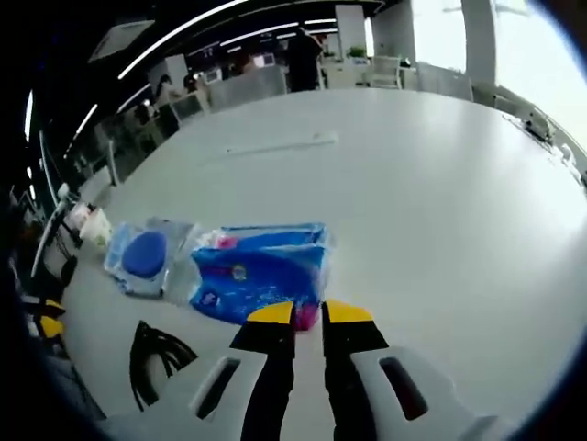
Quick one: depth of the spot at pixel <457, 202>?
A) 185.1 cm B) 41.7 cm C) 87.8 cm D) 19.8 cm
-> D
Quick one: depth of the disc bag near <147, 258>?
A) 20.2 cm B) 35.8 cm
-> A
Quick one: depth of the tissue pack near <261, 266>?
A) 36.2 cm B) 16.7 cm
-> B
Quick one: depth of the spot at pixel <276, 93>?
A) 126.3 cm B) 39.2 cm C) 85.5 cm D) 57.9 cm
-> C
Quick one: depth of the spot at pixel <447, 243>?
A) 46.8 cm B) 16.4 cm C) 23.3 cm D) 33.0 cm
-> B
